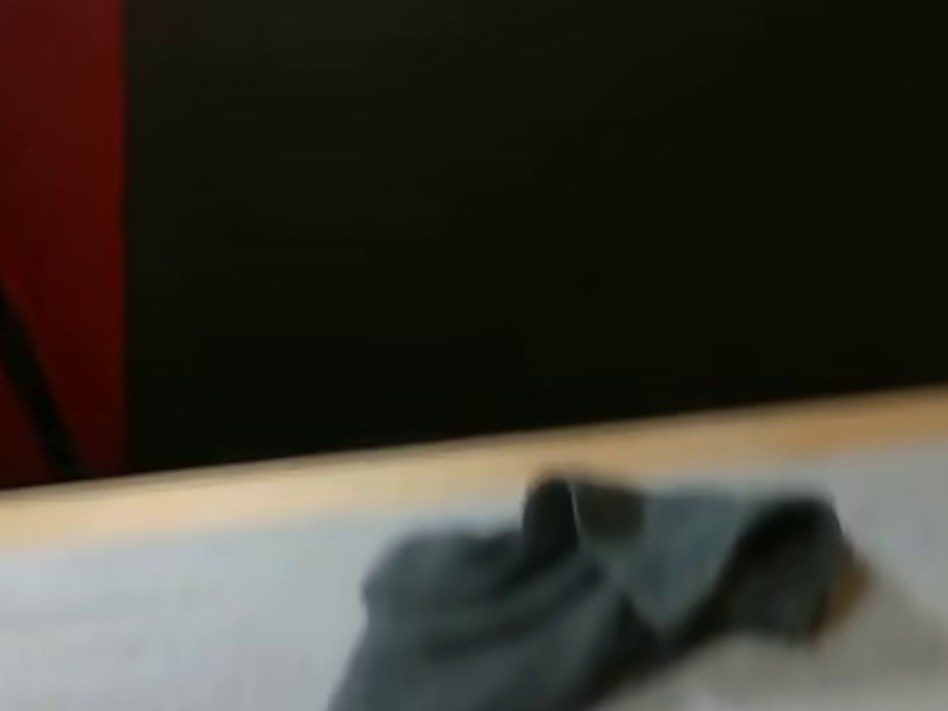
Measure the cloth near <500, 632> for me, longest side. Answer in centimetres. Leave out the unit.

24.8

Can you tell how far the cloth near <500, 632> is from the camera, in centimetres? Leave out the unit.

68.1

